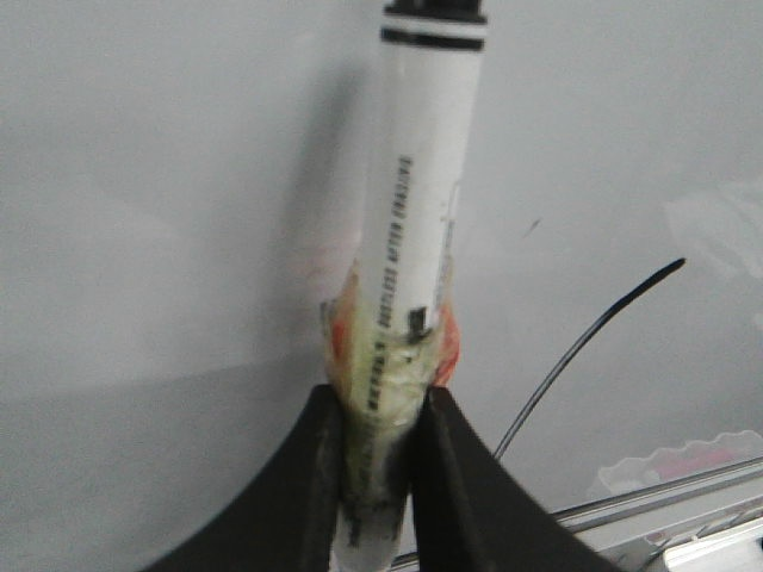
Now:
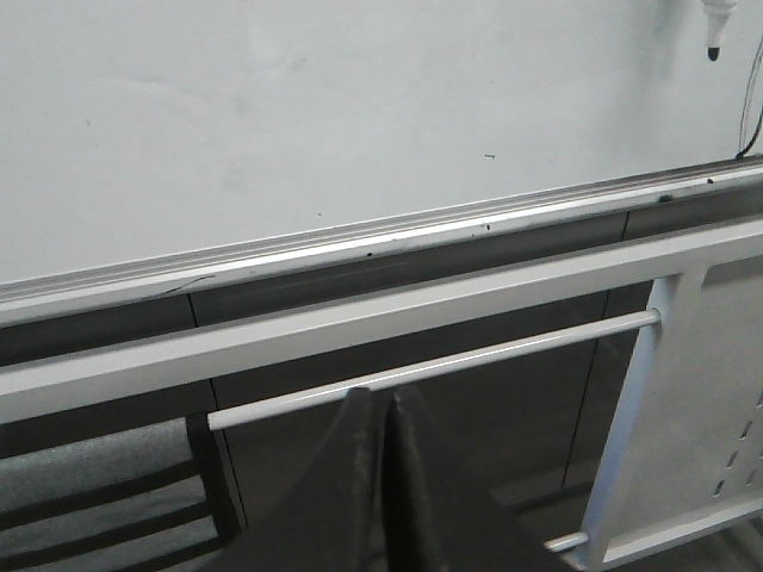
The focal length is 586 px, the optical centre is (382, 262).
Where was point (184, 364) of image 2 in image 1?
out of view
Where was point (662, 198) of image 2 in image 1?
out of view
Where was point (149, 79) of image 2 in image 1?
out of view
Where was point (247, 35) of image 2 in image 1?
out of view
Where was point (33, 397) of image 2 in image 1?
out of view
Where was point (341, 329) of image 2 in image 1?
out of view
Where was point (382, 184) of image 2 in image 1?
out of view
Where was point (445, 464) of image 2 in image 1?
on the gripper
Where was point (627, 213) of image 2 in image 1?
out of view
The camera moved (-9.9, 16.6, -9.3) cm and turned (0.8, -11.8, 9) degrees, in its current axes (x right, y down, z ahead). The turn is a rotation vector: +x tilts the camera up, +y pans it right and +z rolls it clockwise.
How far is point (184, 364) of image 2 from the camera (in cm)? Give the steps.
Same point in image 1: out of view, so can't triangulate
Depth by eye ≈ 29.1 cm
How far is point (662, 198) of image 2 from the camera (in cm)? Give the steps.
Same point in image 1: out of view, so can't triangulate
Depth by eye ≈ 32.4 cm
